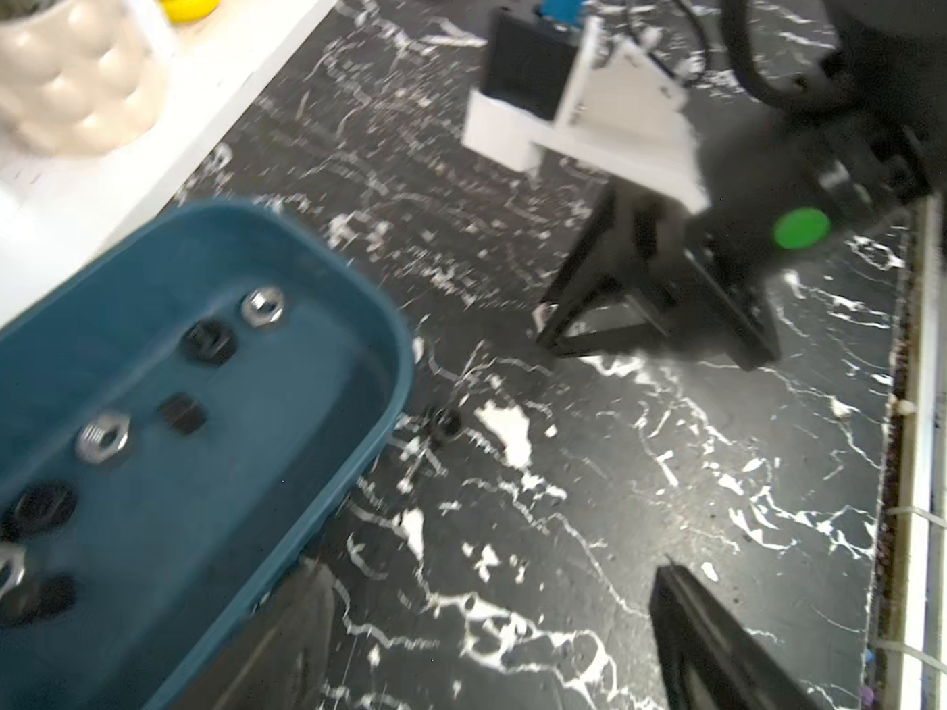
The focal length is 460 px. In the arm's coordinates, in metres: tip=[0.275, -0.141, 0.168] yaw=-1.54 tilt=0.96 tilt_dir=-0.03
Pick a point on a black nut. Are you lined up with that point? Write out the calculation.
Black nut: pixel (43, 507)
Spot straight below the gripper: (467, 588)
Gap right in the image ~ -0.212 m
Gap up in the image ~ 0.034 m
Image right, in the arm's axes = (cos(yaw), sin(yaw)) = (cos(-1.54), sin(-1.54)) = (0.031, -1.000)
Image up, in the arm's axes = (-sin(yaw), cos(yaw)) = (1.000, 0.031)
Move = gap right * image right + gap up * image up = -0.212 * (0.031, -1.000) + 0.034 * (1.000, 0.031) = (0.027, 0.213) m
Goal = tip + move = (0.275, -0.141) + (0.027, 0.213) = (0.302, 0.072) m
Length of the move = sqrt(0.027**2 + 0.213**2) = 0.215 m
Lined up (within 0.02 m)? 0.215 >= 0.02, so no
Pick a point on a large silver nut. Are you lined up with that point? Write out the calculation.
Large silver nut: pixel (263, 302)
Spot straight below the gripper: (467, 588)
Gap right in the image ~ -0.131 m
Gap up in the image ~ 0.147 m
Image right, in the arm's axes = (cos(yaw), sin(yaw)) = (cos(-1.54), sin(-1.54)) = (0.031, -1.000)
Image up, in the arm's axes = (-sin(yaw), cos(yaw)) = (1.000, 0.031)
Move = gap right * image right + gap up * image up = -0.131 * (0.031, -1.000) + 0.147 * (1.000, 0.031) = (0.143, 0.136) m
Goal = tip + move = (0.275, -0.141) + (0.143, 0.136) = (0.418, -0.005) m
Length of the move = sqrt(0.143**2 + 0.136**2) = 0.197 m
Lined up (within 0.02 m)? 0.197 >= 0.02, so no
